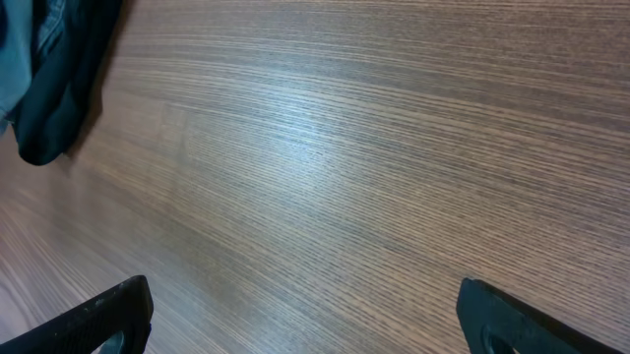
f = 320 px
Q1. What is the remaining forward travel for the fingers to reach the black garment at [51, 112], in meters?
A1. 0.291 m

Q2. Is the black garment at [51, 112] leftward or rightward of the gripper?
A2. left

